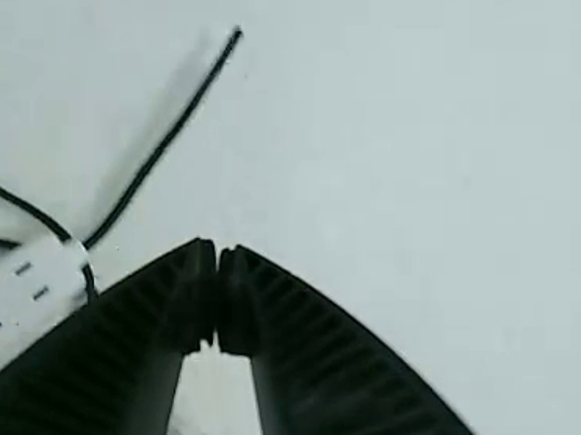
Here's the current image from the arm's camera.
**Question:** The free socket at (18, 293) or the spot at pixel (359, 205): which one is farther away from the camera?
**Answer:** the spot at pixel (359, 205)

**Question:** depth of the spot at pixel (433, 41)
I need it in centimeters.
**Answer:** about 40.6 centimetres

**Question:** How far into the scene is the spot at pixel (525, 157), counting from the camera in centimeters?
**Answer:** about 40.0 centimetres

